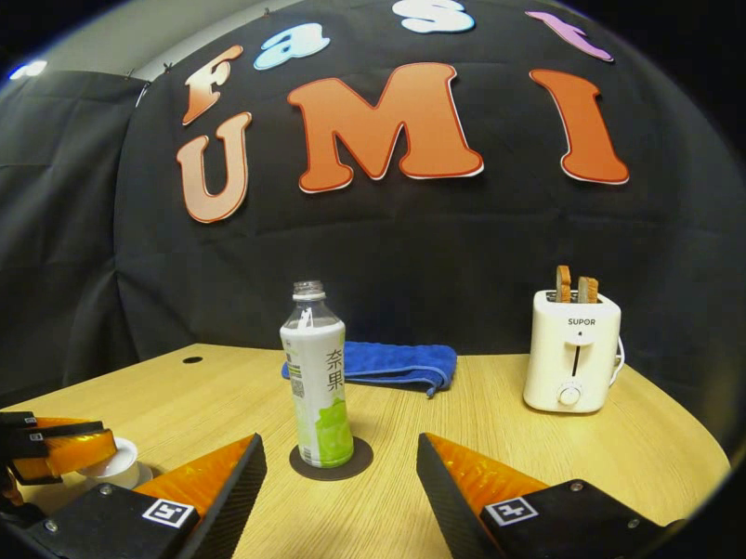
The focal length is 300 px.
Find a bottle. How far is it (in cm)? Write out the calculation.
Position in the image: (316, 388)
Opposite edges: (288, 377), (344, 372)
Size in the image = sqrt((344 - 288)^2 + (377 - 372)^2) = 56 px
Real size: about 4.7 cm
Depth = focal length * real size / size in the image = 300 * 4.7 / 56 = 25.2 cm
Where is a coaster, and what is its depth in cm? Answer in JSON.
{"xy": [335, 474], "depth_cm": 25.2}
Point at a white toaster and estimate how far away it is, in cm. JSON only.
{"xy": [572, 353], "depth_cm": 25.8}
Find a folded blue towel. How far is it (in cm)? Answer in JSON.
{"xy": [396, 365], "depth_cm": 45.3}
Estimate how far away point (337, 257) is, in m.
0.566
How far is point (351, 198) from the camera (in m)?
0.521
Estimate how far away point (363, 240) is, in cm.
53.7
